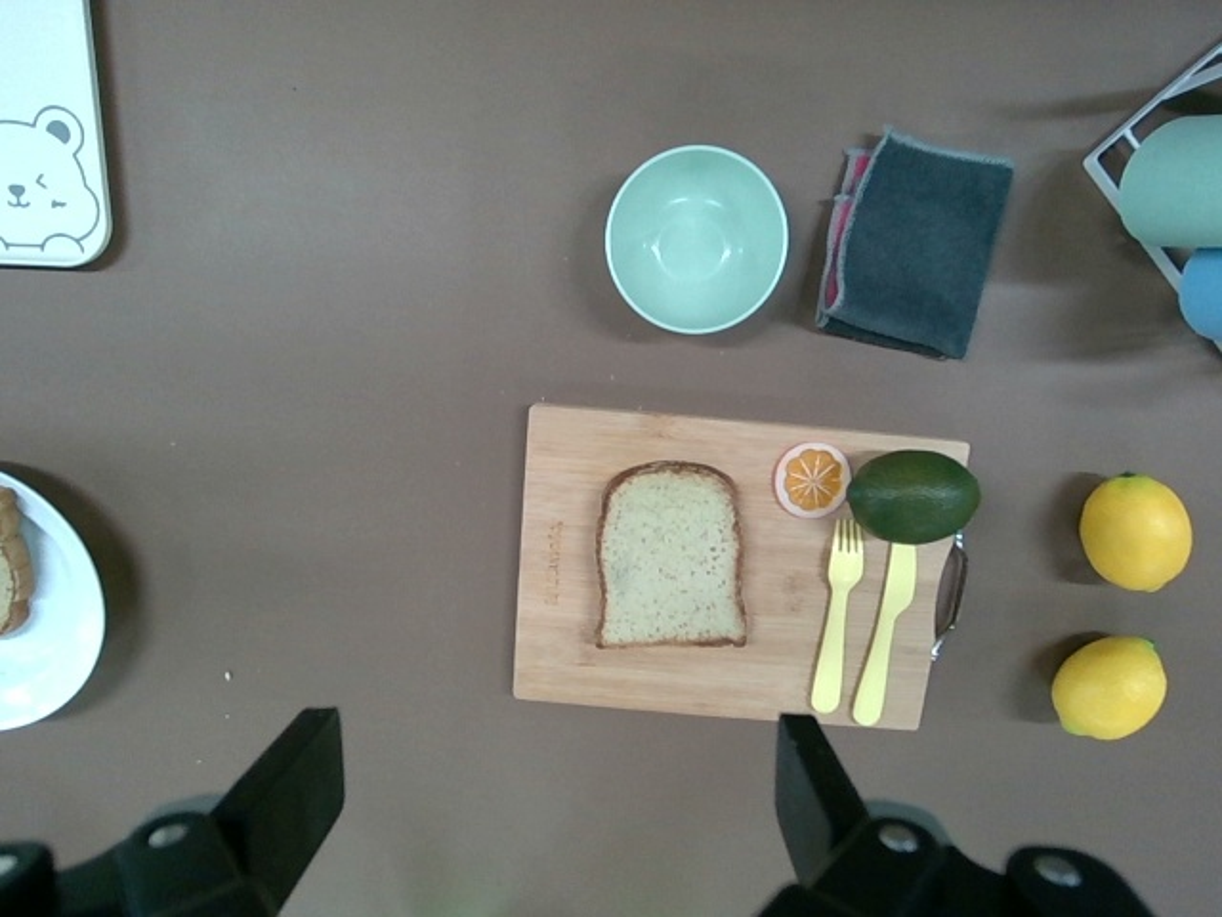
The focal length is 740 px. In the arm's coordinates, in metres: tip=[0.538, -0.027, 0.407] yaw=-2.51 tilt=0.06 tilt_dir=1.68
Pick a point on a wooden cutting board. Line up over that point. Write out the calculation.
Wooden cutting board: pixel (579, 447)
Going straight down, the gripper lands at: (611, 452)
Gap right in the image ≈ -0.024 m
Gap up in the image ≈ 0.004 m
Image right, in the arm's axes = (cos(yaw), sin(yaw)) = (cos(-2.51), sin(-2.51)) = (-0.807, -0.590)
Image up, in the arm's axes = (-sin(yaw), cos(yaw)) = (0.590, -0.807)
Move = gap right · image right + gap up · image up = -0.024 · (-0.807, -0.590) + 0.004 · (0.590, -0.807) = (0.022, 0.011) m
New position = tip + move = (0.538, -0.027) + (0.022, 0.011) = (0.560, -0.016) m
Length of the move = √(0.022² + 0.011²) = 0.025 m
Lined up already (within 0.02 m)? 0.025 ≥ 0.02, so no
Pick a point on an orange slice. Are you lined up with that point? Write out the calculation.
Orange slice: pixel (812, 472)
Going straight down, the gripper lands at: (611, 452)
Gap right in the image ≈ 0.149 m
Gap up in the image ≈ -0.016 m
Image right, in the arm's axes = (cos(yaw), sin(yaw)) = (cos(-2.51), sin(-2.51)) = (-0.807, -0.590)
Image up, in the arm's axes = (-sin(yaw), cos(yaw)) = (0.590, -0.807)
Move = gap right · image right + gap up · image up = 0.149 · (-0.807, -0.590) + (-0.016) · (0.590, -0.807) = (-0.130, -0.075) m
New position = tip + move = (0.538, -0.027) + (-0.130, -0.075) = (0.408, -0.102) m
Length of the move = √((-0.130)² + (-0.075)²) = 0.150 m
Lined up (within 0.02 m)? 0.150 ≥ 0.02, so no
